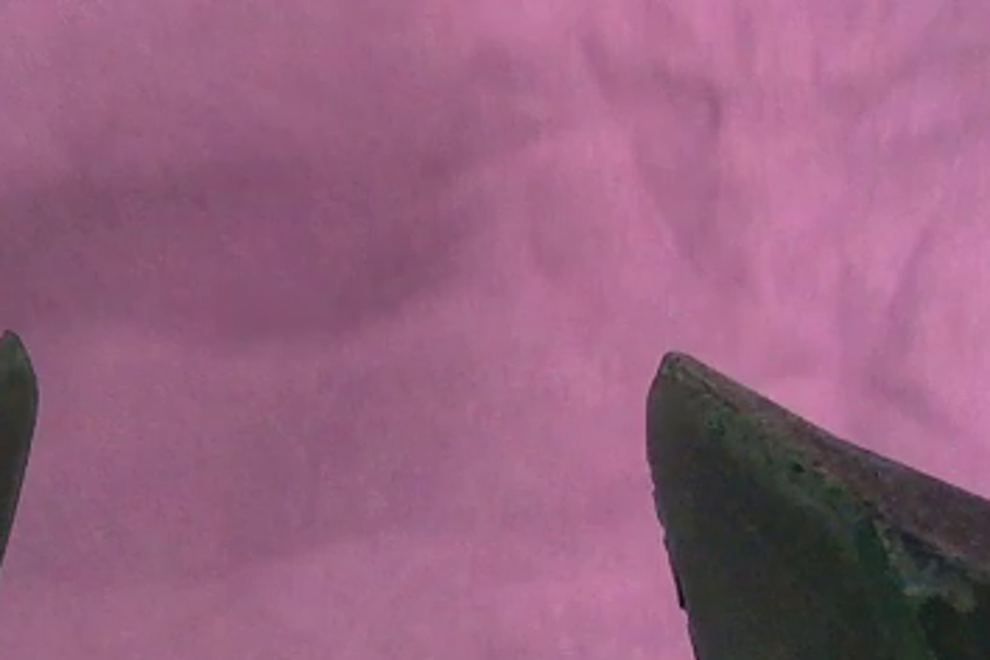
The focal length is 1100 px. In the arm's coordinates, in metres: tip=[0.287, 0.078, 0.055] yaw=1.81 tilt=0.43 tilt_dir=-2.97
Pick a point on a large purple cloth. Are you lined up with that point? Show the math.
Large purple cloth: at (376, 1)
Going straight down, the gripper lands at: (329, 244)
Error right in the image ≈ 0.007 m
Error up in the image ≈ 0.042 m
Image right, in the arm's axes = (cos(yaw), sin(yaw)) = (cos(1.81), sin(1.81)) = (-0.237, 0.972)
Image up, in the arm's axes = (-sin(yaw), cos(yaw)) = (-0.972, -0.237)
Move = error right × image right + error up × image up = 0.007 × (-0.237, 0.972) + 0.042 × (-0.972, -0.237) = (-0.042, -0.003) m
Target = tip + move = (0.287, 0.078) + (-0.042, -0.003) = (0.245, 0.075) m
Distance to move = √((-0.042)² + (-0.003)²) = 0.042 m
Lined up (within 0.02 m)? 0.042 ≥ 0.02, so no
